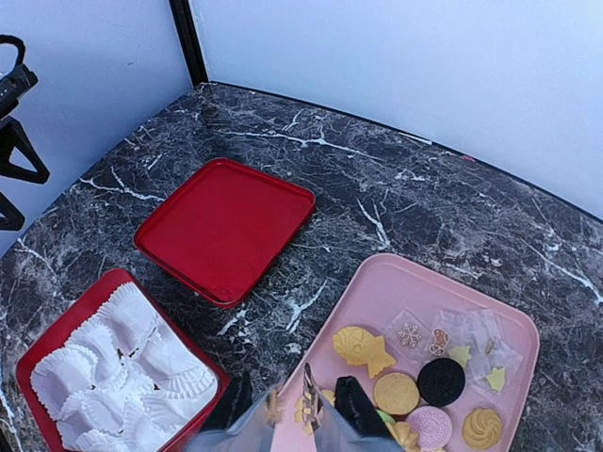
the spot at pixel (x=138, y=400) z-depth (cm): 25.6
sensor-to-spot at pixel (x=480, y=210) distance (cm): 38.3
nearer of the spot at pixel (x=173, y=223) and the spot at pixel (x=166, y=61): spot at pixel (x=173, y=223)
